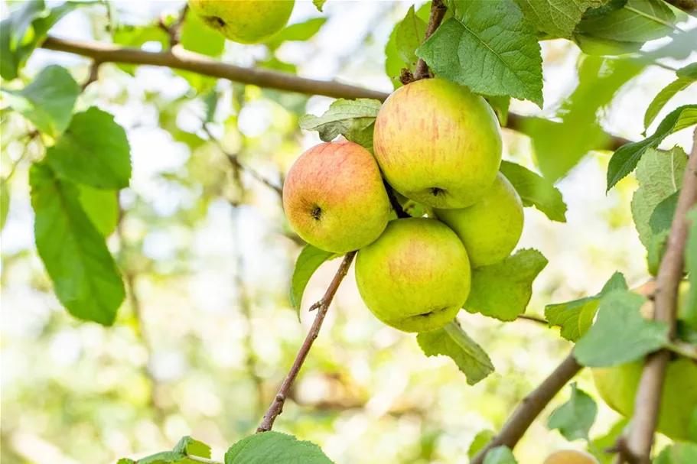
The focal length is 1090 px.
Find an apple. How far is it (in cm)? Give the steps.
Location: (438, 143)
Endpoints: (392, 94), (485, 193)
Size in pixels = √((485 - 392)² + (193 - 94)²) = 136 px
Actual size ≈ 6.5 cm
Depth = focal length · actual size / size in pixels = 1090 · 6.5 / 136 = 52.1 cm
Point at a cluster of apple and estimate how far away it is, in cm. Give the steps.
Location: (425, 173)
Endpoints: (372, 313), (455, 85)
Size in pixels = √((455 - 372)² + (313 - 85)²) = 243 px
Actual size ≈ 11.8 cm
Depth = focal length · actual size / size in pixels = 1090 · 11.8 / 243 = 52.9 cm
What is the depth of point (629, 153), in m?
0.54
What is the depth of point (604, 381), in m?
0.48
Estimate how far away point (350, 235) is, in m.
0.53
